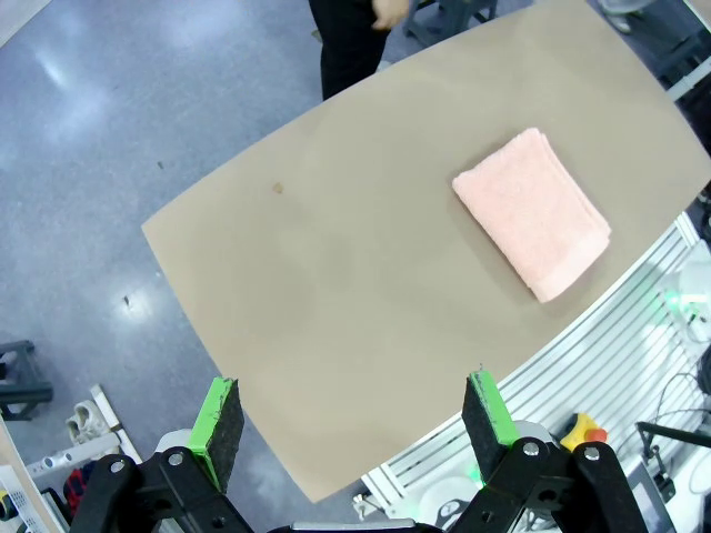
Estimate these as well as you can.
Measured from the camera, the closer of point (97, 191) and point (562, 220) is point (562, 220).
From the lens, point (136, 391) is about 1.52 meters away.
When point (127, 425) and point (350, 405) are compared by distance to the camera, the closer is point (350, 405).
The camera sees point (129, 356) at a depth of 1.54 meters.
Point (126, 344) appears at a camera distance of 1.55 meters.
